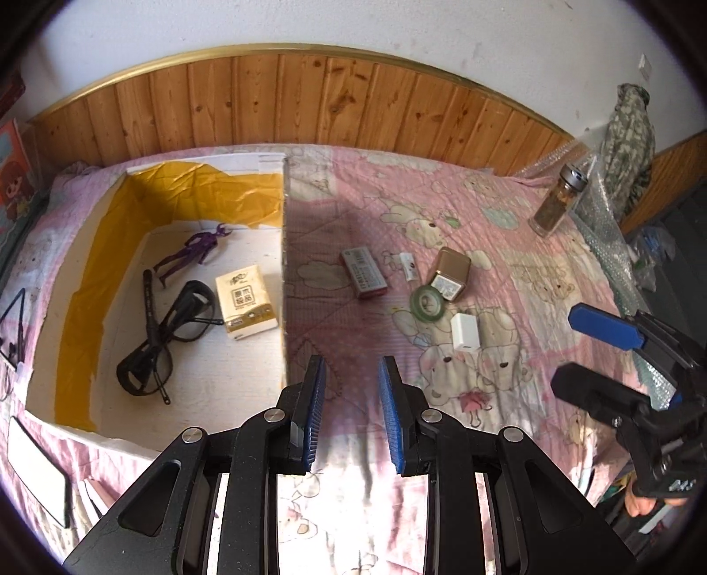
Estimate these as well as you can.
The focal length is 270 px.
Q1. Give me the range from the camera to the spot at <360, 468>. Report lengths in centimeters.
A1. Its depth is about 21.8 centimeters.

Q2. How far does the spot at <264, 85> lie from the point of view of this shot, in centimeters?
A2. Its depth is about 39.4 centimeters.

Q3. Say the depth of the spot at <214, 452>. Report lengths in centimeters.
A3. 6.3 centimeters from the camera.

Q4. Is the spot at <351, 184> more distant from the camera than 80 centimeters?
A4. no

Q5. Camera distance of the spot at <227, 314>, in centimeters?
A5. 25.9 centimeters or so.

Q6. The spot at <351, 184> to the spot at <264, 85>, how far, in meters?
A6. It comes to 0.274 meters.

